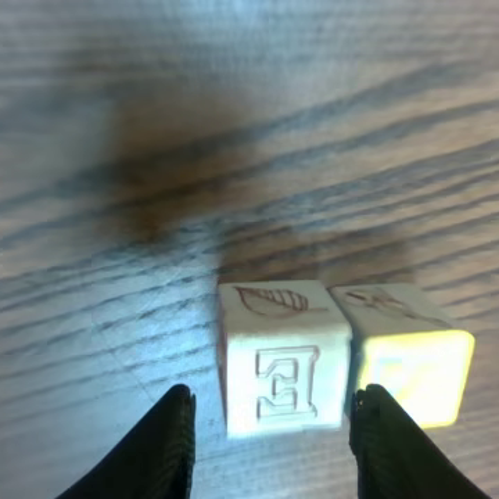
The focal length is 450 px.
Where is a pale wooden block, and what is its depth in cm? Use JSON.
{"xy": [286, 326], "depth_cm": 10.7}
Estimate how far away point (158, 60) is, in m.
0.108
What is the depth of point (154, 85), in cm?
10.9
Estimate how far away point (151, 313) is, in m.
0.130
